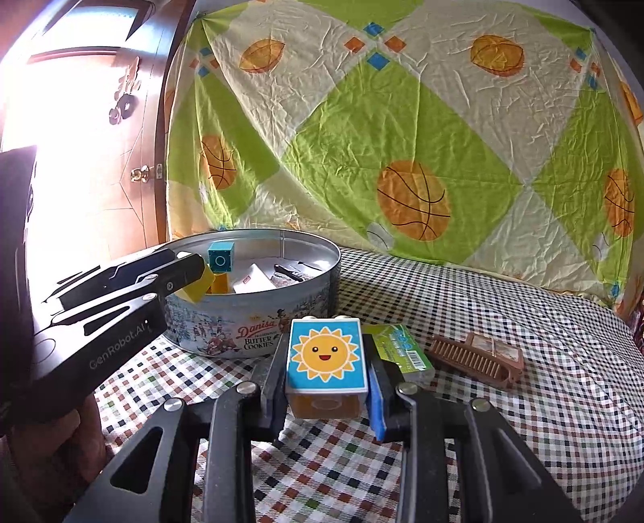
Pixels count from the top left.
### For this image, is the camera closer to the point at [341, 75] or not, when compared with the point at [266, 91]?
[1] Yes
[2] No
[1] Yes

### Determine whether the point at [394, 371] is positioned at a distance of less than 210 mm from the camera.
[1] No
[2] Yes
[2] Yes

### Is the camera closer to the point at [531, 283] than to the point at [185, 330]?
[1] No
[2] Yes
[1] No

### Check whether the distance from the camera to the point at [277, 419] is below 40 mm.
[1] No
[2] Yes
[1] No

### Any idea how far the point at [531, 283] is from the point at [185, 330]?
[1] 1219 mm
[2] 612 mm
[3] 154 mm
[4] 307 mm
[2] 612 mm

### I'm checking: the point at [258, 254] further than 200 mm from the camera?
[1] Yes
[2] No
[1] Yes

